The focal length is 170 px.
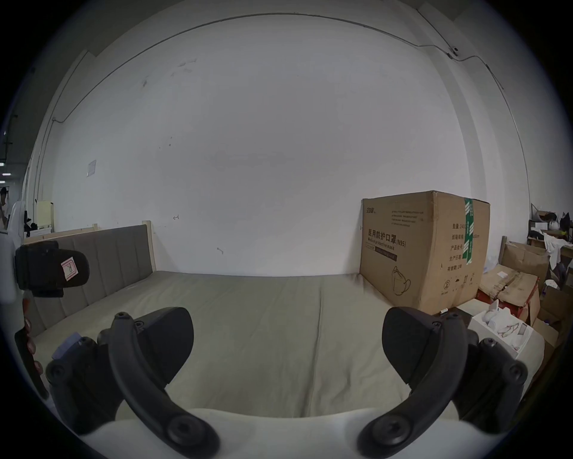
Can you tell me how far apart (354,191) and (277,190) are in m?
0.492

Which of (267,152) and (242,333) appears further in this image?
(267,152)

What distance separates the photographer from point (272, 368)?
0.349 m

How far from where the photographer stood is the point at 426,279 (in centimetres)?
45.8

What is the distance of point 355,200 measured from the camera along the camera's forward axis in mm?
1024

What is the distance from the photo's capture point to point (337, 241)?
1052 mm

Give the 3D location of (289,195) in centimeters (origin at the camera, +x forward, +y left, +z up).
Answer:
(101.7, -2.2, 20.6)

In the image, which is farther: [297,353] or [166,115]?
[166,115]

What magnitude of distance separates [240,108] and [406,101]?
1.316m

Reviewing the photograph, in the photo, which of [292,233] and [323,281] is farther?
[292,233]

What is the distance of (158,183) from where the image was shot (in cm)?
99.0

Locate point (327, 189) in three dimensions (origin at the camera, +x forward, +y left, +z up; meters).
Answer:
(1.014, -0.258, 0.249)

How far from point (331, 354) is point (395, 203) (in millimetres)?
666

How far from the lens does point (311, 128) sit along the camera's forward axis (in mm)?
960

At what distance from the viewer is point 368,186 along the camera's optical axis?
101.0cm

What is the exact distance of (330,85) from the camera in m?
0.906

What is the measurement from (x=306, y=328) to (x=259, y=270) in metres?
0.593

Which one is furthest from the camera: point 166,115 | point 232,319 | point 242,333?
point 166,115

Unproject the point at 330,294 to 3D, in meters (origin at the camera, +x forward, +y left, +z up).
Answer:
(0.787, -0.220, -0.320)

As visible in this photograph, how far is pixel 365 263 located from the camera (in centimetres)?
98.6

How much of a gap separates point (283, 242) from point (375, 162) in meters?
0.817

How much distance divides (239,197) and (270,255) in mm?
411

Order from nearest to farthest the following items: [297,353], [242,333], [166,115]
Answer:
1. [297,353]
2. [242,333]
3. [166,115]
